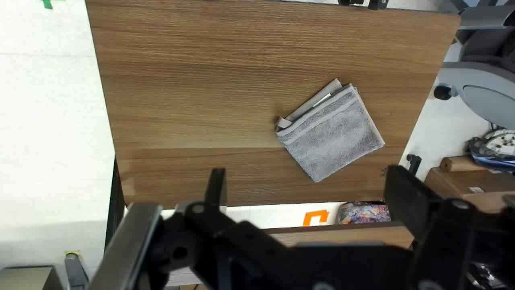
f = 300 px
Is the towel near (332, 133)'s width bigger than 80 millimeters?
yes

Estimate the camera's range to the towel near (332, 133).
612 millimeters

